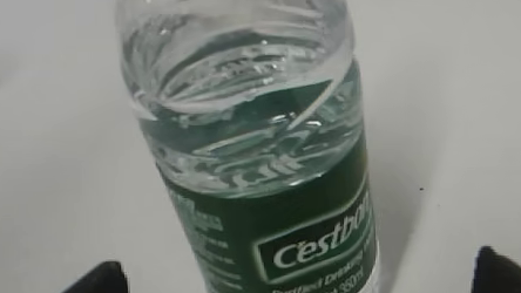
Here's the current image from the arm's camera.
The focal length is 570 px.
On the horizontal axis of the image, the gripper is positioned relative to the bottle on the right.
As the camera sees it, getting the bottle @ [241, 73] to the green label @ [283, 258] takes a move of 0.9 centimetres to the right, 4.6 centimetres down and 2.1 centimetres forward.
